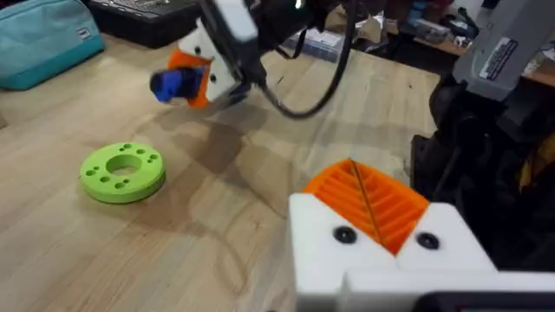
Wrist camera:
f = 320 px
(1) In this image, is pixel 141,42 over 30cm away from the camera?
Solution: yes
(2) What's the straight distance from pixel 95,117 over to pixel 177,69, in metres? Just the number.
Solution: 0.142
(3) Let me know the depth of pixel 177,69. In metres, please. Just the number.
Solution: 0.427
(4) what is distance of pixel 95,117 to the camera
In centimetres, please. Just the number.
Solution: 45.4
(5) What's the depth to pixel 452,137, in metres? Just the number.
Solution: 0.406
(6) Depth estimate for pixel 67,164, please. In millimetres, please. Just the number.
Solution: 375
